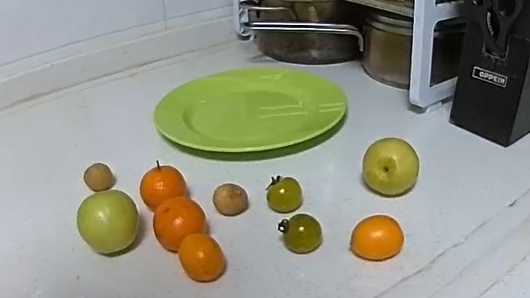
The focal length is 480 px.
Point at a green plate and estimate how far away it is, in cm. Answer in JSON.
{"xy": [246, 108], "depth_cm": 57.2}
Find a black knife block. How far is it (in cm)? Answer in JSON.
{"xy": [506, 97], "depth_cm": 47.4}
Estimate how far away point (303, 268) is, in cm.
34.4
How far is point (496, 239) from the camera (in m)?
0.364
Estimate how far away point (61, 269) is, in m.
0.336
